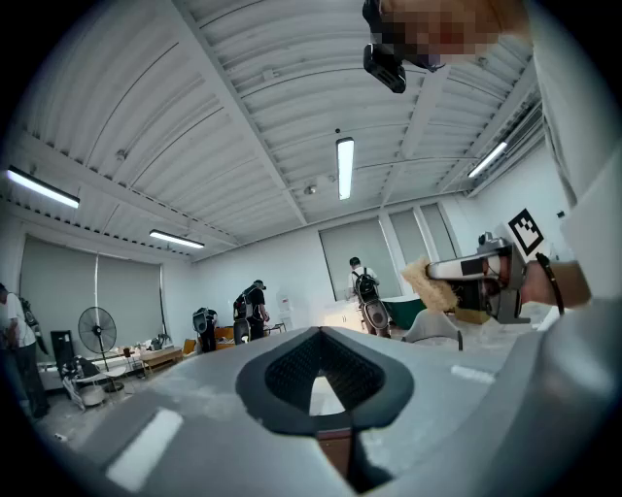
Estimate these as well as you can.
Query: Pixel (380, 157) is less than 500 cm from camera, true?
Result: Yes
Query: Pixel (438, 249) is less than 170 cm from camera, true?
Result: No
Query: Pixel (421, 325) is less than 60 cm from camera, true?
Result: No
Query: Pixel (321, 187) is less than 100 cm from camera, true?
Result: No
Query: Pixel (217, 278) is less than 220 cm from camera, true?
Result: No
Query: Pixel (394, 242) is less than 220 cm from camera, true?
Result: No
